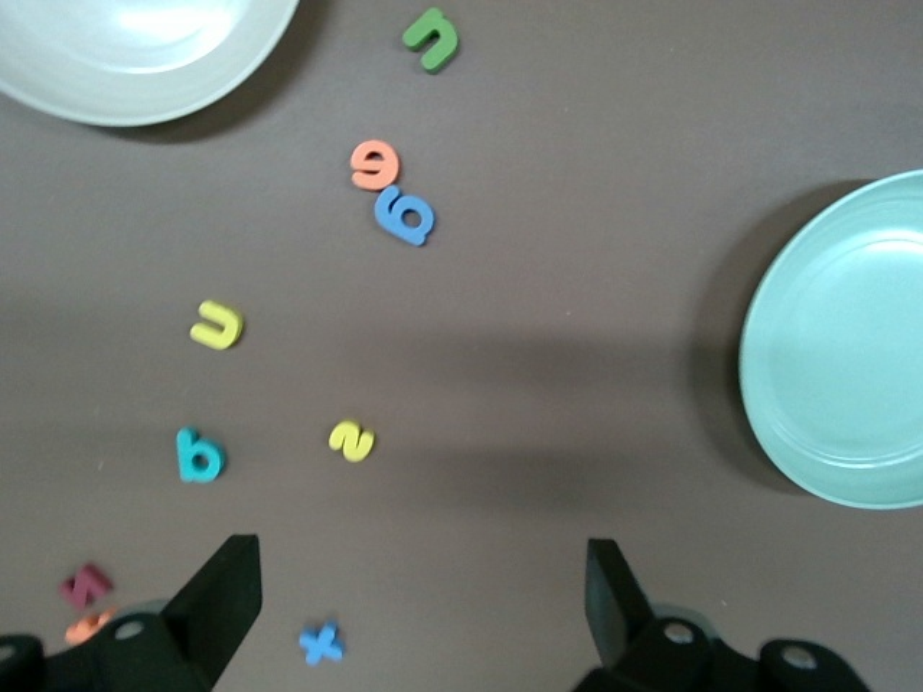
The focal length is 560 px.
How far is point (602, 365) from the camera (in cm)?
33.8
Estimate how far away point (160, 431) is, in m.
0.335
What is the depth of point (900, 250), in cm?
32.4
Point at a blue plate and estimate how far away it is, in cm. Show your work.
Location: (831, 342)
Edge pixels: (831, 206), (831, 499)
Size in the image = 499 - 206 = 293 px
Physical size ≈ 17.6 cm
Distance from the camera = focal length · physical size / size in the image = 560 · 17.6 / 293 = 33.6 cm
